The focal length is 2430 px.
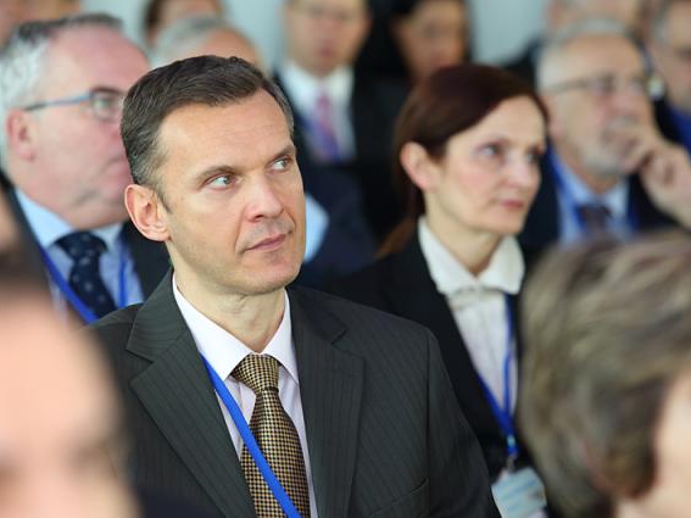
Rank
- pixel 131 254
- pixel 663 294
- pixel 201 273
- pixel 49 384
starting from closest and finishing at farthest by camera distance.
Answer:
pixel 49 384 < pixel 663 294 < pixel 201 273 < pixel 131 254

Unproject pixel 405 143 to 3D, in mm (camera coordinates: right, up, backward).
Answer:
(158, 306, -6414)

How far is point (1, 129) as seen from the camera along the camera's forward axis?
627cm

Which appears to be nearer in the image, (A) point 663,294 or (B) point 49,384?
(B) point 49,384

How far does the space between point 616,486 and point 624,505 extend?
6 cm

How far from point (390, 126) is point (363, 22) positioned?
3.86 ft

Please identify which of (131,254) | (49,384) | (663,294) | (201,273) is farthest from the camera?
(131,254)

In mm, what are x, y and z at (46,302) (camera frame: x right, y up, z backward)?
(-198, -29, -1613)

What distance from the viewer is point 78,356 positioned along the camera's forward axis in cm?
161

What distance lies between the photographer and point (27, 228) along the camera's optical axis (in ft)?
18.7

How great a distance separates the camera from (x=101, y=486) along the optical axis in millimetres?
1643

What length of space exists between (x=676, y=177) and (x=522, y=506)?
3.39m

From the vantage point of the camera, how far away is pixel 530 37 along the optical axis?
13.4 metres

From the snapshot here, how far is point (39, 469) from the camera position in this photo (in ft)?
5.17

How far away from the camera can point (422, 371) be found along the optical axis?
444cm

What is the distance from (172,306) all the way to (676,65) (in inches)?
235

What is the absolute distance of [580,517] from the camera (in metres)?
2.97

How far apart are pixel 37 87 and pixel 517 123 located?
1.24 m

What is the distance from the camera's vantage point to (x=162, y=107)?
4352 millimetres

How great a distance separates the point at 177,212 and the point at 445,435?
25.0 inches

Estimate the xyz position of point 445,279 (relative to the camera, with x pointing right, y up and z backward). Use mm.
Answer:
(246, -51, -5968)

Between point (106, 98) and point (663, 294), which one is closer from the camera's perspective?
point (663, 294)

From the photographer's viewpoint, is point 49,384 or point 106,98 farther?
point 106,98
